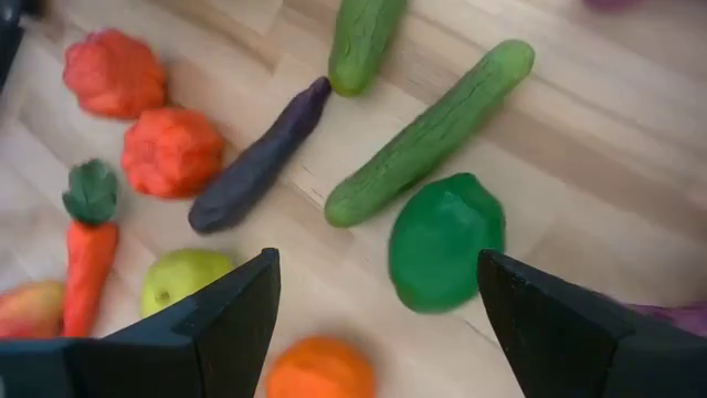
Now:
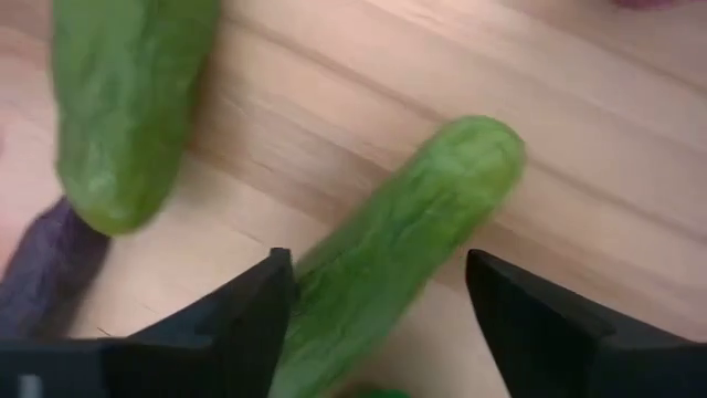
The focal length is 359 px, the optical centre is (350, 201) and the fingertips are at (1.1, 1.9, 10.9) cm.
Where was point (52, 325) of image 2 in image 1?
[286, 154]
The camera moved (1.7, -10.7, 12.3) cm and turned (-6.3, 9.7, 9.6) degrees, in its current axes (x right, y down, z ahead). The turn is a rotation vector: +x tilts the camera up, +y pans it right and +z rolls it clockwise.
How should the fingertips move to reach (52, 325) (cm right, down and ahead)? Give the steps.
Same point in image 1: (286, 154)
Lens distortion: small
With the camera's turn undone = (286, 154) rotated by (6.3, -9.7, -9.6) degrees = (208, 127)
Shift in y = 127 - 325 = -198 px
Pixels from centre = 127 - 201 = -74 px
Depth = (focal length · move down - pixels from centre · move ahead) / shift = (359 · (-10.7) - (-74) · 12.3) / (-198) = (-3841.3 - (-910.2)) / (-198) = -2931.1 / (-198) = 14.8 cm
Right of the camera ≈ -12.5 cm
Down from the camera ≈ 5.2 cm
Offset = (right, down, depth) - fingertips = (-12.5, 5.2, 14.8) - (1.1, 1.9, 10.9) = (-13.6, 3.3, 3.9) cm
Would the fingertips close on that exact spot? no
